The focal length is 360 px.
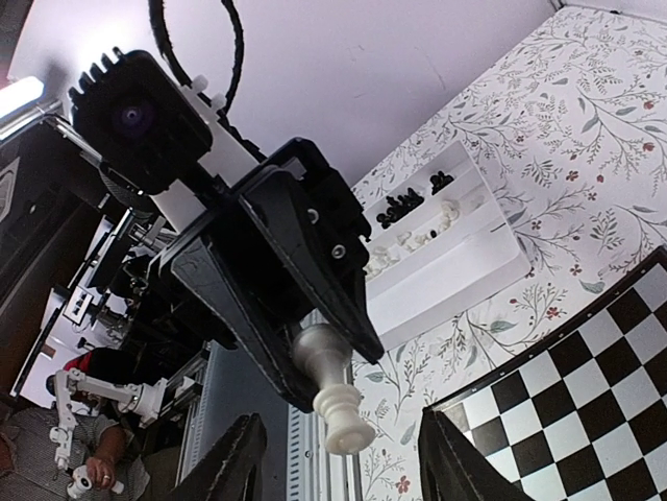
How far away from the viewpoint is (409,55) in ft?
2.209

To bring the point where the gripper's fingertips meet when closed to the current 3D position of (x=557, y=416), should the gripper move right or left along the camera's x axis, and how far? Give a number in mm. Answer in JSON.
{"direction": "right", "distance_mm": 177}

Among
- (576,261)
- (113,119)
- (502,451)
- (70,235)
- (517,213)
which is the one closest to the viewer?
(113,119)

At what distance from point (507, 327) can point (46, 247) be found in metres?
4.988

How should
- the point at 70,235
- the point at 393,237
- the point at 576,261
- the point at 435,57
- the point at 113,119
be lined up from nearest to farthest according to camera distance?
the point at 113,119 < the point at 576,261 < the point at 393,237 < the point at 435,57 < the point at 70,235

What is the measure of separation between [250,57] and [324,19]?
17.4 cm

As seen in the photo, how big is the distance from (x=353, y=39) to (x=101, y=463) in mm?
1306

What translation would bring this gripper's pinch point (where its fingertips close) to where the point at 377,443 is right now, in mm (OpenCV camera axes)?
(48, 172, 273)

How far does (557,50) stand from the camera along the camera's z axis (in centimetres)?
48.1

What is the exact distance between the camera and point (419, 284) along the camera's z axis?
0.467 metres

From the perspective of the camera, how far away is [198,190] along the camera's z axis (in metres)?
0.151

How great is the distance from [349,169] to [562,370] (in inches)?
26.92

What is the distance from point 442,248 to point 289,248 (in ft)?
1.237

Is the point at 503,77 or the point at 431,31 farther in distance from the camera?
the point at 431,31

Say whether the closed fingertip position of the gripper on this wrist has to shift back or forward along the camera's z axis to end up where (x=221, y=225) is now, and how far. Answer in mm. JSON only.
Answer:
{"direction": "forward", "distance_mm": 51}

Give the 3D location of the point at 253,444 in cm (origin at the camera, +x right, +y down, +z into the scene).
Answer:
(-2.4, 5.7, 9.1)

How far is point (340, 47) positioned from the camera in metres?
0.659

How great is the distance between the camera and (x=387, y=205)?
60.3cm

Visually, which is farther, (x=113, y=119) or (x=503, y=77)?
(x=503, y=77)

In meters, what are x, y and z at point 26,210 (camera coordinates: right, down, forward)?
(-3.724, -0.456, 3.144)

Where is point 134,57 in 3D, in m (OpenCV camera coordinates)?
(-0.064, -0.061, 0.091)

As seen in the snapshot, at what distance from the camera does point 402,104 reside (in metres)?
0.744

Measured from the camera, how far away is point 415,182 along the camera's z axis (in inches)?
22.43

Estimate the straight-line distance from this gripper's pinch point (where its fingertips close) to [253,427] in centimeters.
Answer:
2.5

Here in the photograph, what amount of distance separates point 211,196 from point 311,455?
40.8cm

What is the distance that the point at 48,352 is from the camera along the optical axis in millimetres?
2591

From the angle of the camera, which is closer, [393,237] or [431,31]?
[393,237]
